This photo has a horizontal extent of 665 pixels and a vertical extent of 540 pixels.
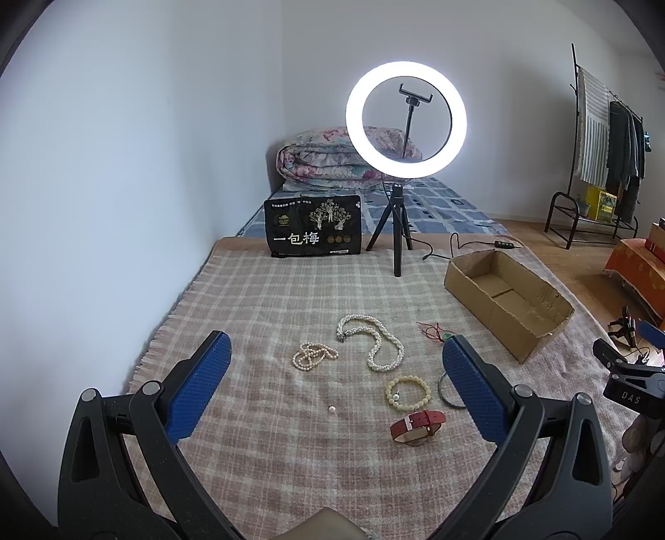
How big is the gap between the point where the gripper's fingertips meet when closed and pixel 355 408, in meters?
0.221

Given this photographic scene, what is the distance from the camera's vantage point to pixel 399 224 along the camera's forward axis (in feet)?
1.813

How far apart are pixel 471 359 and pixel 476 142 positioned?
6.442 feet

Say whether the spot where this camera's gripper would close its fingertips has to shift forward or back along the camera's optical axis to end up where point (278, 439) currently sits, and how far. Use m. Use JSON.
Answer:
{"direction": "forward", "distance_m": 0.117}

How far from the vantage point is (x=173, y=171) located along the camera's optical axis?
45.5cm

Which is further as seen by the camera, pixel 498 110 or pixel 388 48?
pixel 498 110

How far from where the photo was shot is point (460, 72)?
1255 millimetres

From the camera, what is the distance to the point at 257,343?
1.257ft

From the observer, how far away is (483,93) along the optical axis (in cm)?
131.1

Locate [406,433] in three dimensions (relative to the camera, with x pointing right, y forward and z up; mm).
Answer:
(81, 231, -192)

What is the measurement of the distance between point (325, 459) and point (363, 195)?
109.9 cm

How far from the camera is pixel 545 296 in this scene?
389 mm

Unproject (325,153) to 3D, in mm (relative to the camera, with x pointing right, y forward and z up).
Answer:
(-43, 1167, 531)

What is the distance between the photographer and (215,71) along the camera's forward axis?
540mm

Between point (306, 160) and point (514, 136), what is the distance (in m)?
1.624

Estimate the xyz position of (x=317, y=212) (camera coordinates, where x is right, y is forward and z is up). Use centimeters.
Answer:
(-4.0, 59.8, 11.9)

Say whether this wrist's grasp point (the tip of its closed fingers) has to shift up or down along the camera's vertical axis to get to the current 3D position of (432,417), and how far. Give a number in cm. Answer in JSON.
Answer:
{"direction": "down", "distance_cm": 13.2}

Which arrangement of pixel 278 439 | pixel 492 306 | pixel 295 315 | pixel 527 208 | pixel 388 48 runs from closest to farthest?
pixel 278 439
pixel 492 306
pixel 295 315
pixel 388 48
pixel 527 208

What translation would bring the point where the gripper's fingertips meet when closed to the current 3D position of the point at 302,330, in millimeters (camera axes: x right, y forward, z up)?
(-52, 283, -78)

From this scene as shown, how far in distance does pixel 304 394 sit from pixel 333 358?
7.4 cm

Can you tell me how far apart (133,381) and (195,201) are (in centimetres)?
44.5

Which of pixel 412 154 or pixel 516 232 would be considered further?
pixel 516 232

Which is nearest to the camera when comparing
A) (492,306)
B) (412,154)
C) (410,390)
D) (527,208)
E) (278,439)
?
(278,439)

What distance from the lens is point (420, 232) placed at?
785 millimetres

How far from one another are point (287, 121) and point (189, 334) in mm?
1558

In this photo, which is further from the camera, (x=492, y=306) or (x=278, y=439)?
(x=492, y=306)

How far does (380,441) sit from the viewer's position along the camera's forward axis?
246 mm
